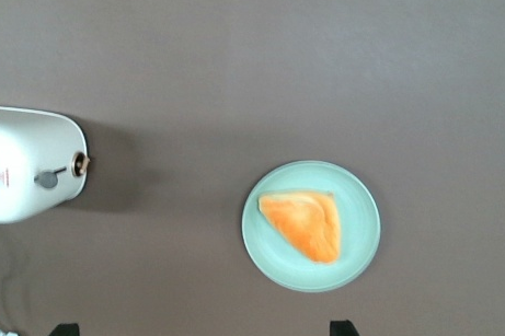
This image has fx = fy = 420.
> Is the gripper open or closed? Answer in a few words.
It looks open
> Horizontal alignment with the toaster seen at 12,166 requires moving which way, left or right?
left
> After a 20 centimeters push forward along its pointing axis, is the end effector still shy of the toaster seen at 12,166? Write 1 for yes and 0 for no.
1
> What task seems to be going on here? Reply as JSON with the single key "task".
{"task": "handling a piece of bread on a plate, possibly picking it up"}
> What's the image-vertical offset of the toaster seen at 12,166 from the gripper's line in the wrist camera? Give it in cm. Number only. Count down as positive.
-1.5
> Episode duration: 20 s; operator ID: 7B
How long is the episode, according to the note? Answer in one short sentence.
The episode lasts 20 seconds.
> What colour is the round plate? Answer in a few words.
Light teal
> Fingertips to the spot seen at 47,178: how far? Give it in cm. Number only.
43.4
